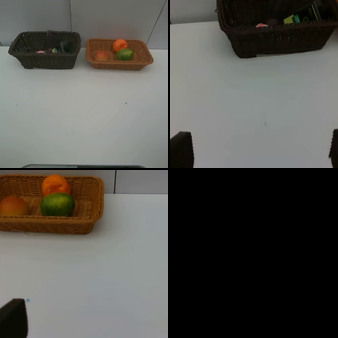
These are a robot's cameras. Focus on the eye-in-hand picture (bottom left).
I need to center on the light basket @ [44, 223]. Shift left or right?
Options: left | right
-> left
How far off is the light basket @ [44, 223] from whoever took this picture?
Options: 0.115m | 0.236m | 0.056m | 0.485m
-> 0.485m
